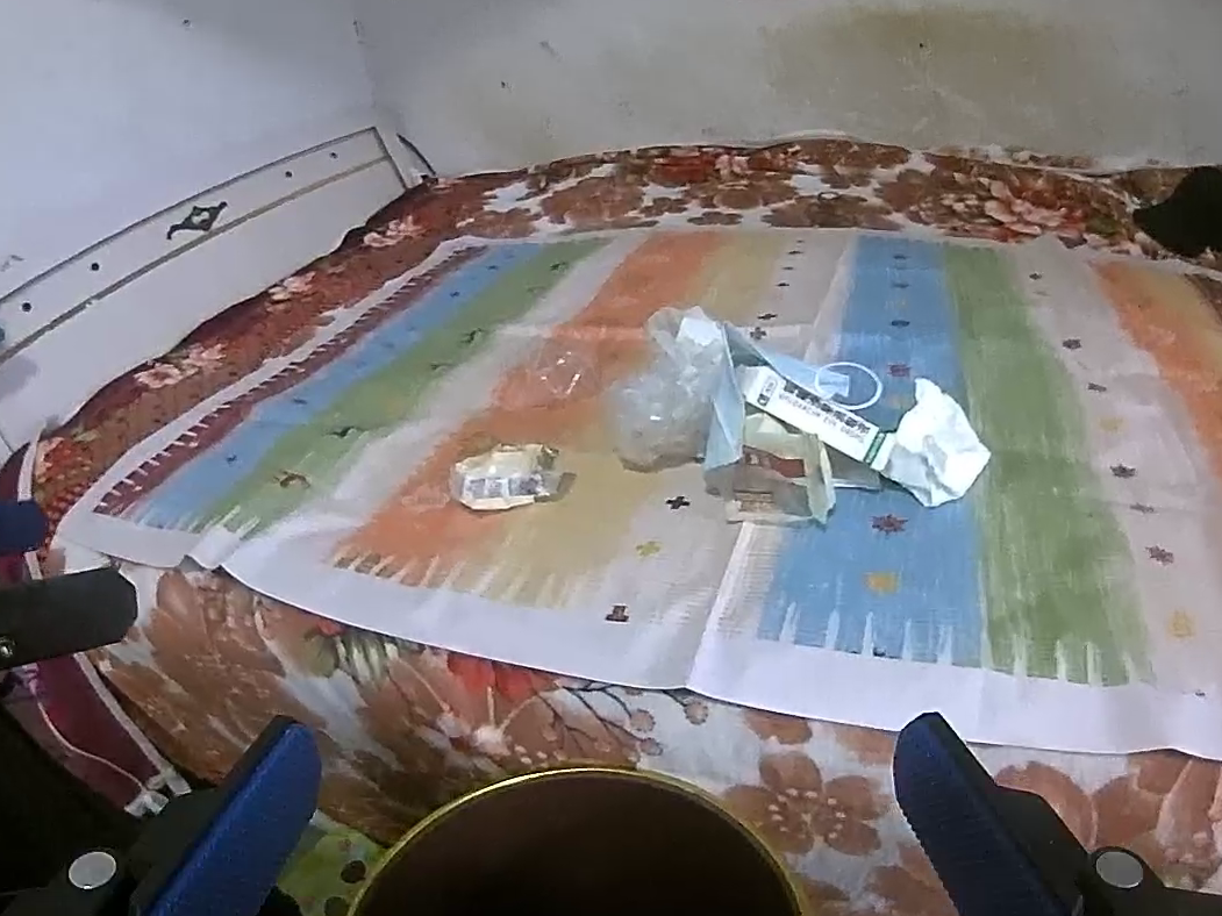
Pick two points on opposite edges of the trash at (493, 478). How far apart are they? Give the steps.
True span ≈ 7.9 cm
Endpoints: (450, 487), (557, 467)
Apparent span = √((557 - 450)² + (487 - 467)²) = 109 px
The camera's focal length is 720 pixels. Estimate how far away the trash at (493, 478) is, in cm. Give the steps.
Distance = focal length × true span / apparent span = 720 × 7.9 / 109 = 52.2 cm
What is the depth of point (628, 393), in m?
0.510
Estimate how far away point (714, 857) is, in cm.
38.4
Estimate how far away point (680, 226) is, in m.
1.093
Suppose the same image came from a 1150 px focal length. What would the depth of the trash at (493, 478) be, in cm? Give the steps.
Distance = focal length × true span / apparent span = 1150 × 7.9 / 109 = 83.3 cm
